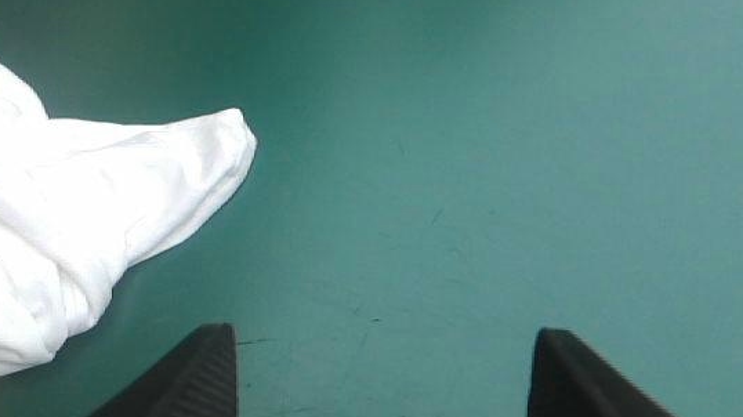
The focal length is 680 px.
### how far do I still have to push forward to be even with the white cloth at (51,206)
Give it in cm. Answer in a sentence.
The axial distance from the jaws to the white cloth at (51,206) is 29.3 centimeters.

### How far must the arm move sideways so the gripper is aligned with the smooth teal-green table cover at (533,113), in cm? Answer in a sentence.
The lateral move that lines the hand up with the smooth teal-green table cover at (533,113) is 10.9 centimeters to the right.

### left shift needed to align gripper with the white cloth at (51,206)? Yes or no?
Yes

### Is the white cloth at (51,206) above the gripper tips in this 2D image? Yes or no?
Yes.

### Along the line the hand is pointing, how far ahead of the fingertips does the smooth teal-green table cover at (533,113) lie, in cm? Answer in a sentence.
The approach depth from the fingertips to the smooth teal-green table cover at (533,113) is about 37.4 centimeters.

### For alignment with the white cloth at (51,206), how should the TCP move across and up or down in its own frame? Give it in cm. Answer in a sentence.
Move the gripper 20.4 centimeters to the left and 8.4 centimeters down.

